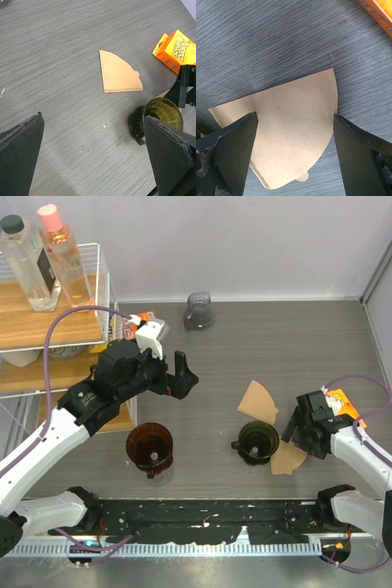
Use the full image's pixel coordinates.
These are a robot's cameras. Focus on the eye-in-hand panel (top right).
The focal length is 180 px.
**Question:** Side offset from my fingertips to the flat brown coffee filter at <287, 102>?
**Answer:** 0.6 centimeters to the left

